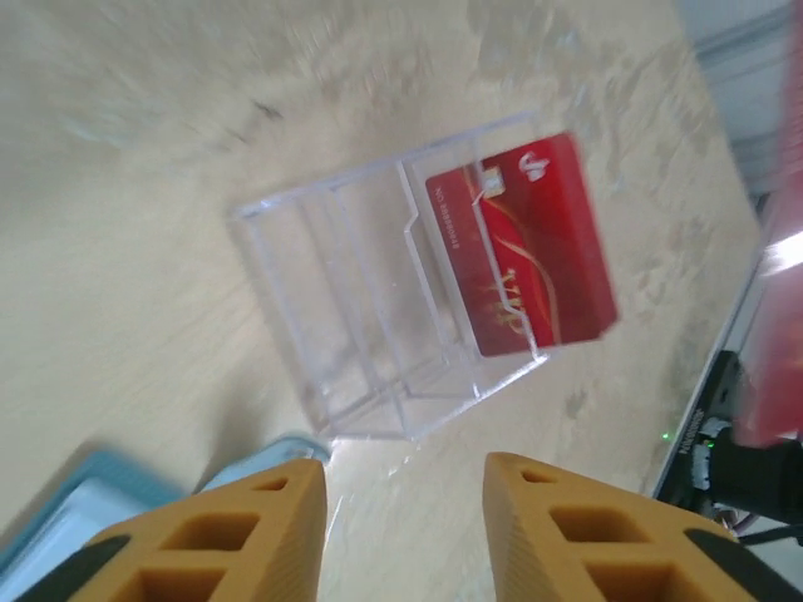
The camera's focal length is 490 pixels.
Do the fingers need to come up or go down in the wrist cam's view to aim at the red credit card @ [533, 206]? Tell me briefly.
Head up to aim at the red credit card @ [533, 206].
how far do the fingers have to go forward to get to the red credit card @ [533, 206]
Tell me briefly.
Looks like 12.5 cm.
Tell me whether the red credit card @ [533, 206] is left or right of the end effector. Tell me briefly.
The answer is right.
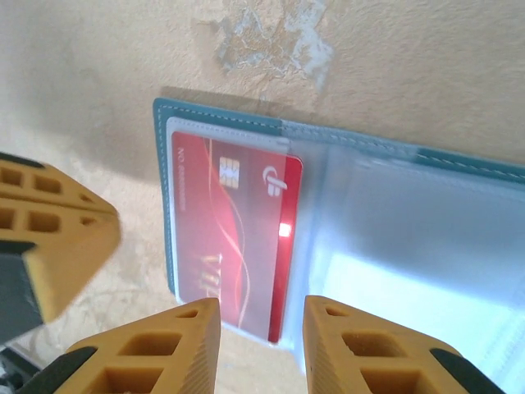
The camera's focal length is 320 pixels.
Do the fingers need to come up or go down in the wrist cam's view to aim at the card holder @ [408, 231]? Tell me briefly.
Head up to aim at the card holder @ [408, 231].
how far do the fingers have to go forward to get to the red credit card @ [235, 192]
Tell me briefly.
Looks like 4.1 cm.
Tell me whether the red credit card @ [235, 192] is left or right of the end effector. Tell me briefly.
The answer is left.
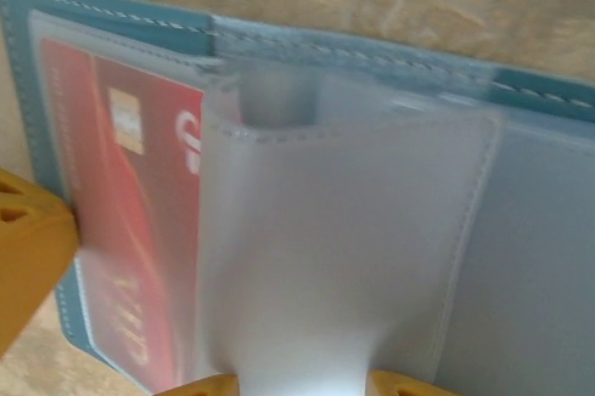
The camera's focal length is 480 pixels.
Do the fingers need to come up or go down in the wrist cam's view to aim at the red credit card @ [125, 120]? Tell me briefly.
Head up to aim at the red credit card @ [125, 120].
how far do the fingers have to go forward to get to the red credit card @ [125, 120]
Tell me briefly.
Looks like 2.2 cm.
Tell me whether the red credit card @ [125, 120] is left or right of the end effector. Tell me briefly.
The answer is left.
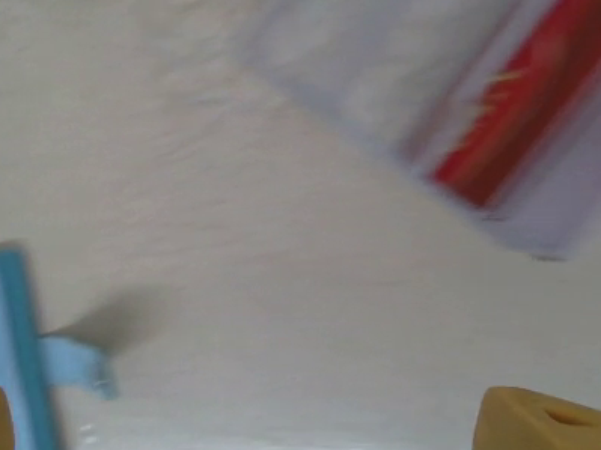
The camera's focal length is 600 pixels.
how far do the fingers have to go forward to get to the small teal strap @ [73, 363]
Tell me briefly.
Looks like 13.2 cm.
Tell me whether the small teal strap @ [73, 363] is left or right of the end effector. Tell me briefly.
The answer is left.
